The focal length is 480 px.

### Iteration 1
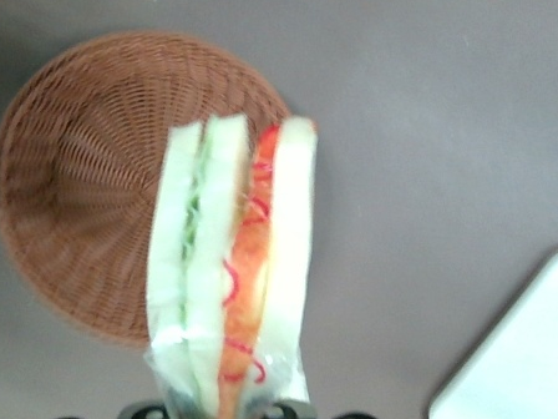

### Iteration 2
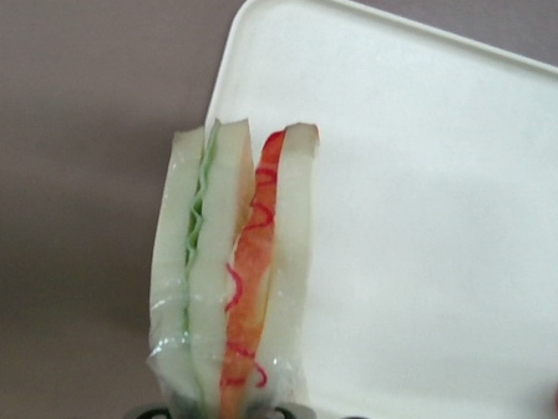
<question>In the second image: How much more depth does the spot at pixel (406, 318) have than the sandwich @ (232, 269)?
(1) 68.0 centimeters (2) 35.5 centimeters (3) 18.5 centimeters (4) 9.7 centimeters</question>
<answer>(3)</answer>
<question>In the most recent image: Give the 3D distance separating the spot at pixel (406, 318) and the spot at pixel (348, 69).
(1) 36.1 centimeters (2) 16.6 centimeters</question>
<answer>(2)</answer>
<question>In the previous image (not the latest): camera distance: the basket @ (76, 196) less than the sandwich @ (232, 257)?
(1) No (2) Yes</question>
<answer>(1)</answer>
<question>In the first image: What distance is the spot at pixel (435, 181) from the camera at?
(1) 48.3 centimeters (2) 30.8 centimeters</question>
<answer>(1)</answer>
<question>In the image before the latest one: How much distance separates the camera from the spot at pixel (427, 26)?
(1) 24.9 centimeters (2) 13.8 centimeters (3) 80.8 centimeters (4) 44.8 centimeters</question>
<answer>(4)</answer>
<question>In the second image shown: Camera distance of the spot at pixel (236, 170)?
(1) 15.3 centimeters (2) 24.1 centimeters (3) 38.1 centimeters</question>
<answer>(1)</answer>
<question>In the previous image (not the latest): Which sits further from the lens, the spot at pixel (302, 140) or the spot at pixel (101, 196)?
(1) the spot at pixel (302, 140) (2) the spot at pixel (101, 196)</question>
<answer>(2)</answer>
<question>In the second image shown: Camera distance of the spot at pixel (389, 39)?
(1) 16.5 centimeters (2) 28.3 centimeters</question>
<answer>(2)</answer>
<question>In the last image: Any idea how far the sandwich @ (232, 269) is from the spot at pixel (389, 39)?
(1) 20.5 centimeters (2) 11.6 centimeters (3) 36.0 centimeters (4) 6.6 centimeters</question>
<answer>(1)</answer>
